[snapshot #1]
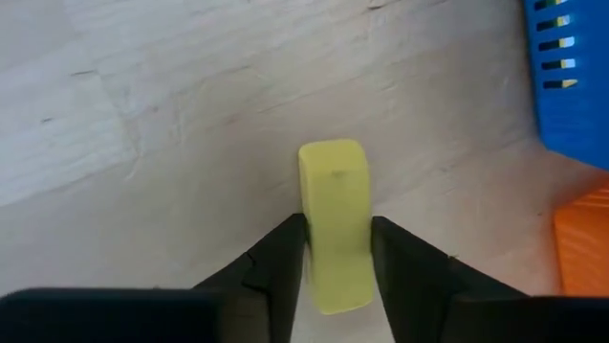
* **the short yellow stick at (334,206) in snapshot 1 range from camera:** 9.6 centimeters
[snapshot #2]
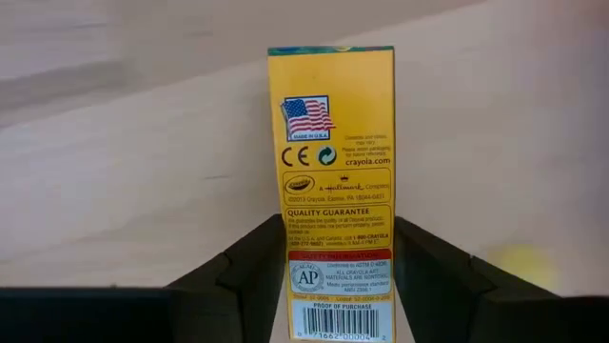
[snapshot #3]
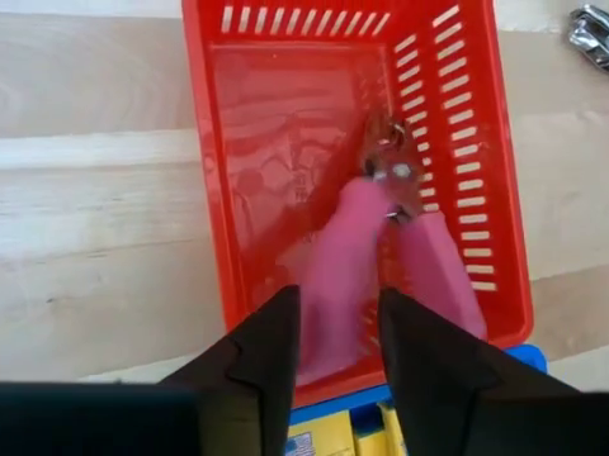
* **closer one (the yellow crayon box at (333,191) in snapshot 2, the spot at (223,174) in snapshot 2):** the yellow crayon box at (333,191) in snapshot 2
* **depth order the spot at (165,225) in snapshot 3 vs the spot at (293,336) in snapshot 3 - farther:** the spot at (165,225) in snapshot 3
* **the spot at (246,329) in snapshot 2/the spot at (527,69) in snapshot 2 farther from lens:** the spot at (527,69) in snapshot 2
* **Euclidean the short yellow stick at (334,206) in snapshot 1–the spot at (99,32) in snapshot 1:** 7.9 centimeters
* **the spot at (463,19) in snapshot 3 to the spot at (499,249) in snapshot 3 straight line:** 9.3 centimeters
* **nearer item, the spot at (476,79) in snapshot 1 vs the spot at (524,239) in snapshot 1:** the spot at (476,79) in snapshot 1
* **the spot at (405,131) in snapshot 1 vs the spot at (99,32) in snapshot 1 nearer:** the spot at (99,32) in snapshot 1
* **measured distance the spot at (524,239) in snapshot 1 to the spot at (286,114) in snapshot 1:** 11.3 centimeters
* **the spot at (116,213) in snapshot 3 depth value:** 16.5 centimeters
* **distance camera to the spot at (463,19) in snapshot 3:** 16.5 centimeters
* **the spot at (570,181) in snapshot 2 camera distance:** 14.8 centimeters
